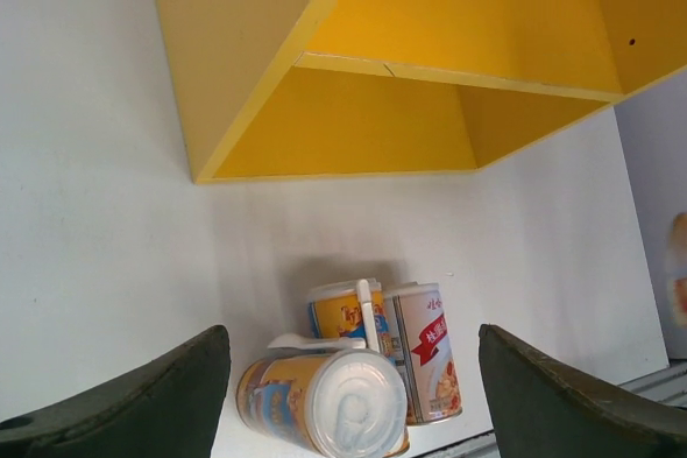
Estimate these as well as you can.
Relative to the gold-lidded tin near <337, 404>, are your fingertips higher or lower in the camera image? Higher.
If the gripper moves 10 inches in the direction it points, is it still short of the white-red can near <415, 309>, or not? No.
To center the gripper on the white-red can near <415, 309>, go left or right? Right.
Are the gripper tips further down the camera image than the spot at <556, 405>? No.
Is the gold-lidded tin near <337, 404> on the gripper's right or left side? Left.
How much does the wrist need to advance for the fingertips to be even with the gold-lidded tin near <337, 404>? 1.1 inches.
